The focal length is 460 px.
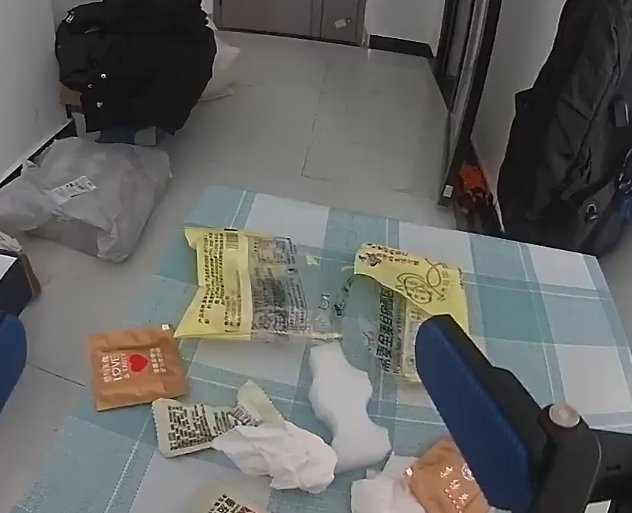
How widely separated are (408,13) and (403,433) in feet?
7.907

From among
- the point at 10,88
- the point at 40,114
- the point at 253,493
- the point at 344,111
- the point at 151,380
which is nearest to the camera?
the point at 253,493

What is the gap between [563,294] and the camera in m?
0.408

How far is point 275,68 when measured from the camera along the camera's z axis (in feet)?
6.250

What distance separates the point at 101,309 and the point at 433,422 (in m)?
0.723

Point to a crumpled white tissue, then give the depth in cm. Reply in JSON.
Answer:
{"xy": [282, 455], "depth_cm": 24.2}

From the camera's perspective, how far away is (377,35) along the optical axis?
2308 millimetres

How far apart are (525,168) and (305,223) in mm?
403

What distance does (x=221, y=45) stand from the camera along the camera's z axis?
1.412 m

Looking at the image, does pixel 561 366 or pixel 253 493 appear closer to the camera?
pixel 253 493

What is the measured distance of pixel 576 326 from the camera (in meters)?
0.379

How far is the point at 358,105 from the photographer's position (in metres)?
1.715

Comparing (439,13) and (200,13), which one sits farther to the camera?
(439,13)

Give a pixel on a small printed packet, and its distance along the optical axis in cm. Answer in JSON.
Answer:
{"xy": [185, 422], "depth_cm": 26.4}

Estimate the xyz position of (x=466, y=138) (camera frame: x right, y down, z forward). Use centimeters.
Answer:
(38.8, -27.8, 109.2)

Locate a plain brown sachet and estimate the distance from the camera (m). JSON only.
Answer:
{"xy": [445, 499], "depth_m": 0.250}

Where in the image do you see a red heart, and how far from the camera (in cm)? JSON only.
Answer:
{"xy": [135, 363], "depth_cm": 29.3}

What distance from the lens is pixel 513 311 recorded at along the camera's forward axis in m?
0.388

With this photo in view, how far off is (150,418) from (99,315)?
62.9 cm

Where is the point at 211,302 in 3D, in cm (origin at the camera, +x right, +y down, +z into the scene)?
(-7.2, 3.3, 31.5)

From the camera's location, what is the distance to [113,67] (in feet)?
3.042

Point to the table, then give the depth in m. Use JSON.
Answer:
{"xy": [555, 316], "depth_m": 0.387}
